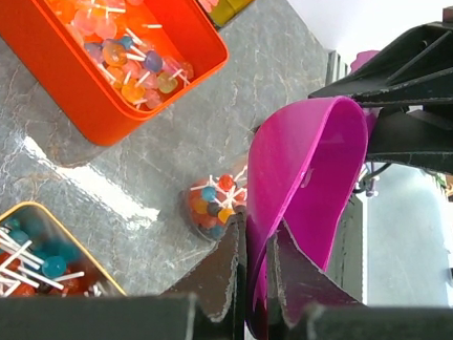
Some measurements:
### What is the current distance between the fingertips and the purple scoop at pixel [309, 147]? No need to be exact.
The purple scoop at pixel [309, 147] is 0.03 m away.

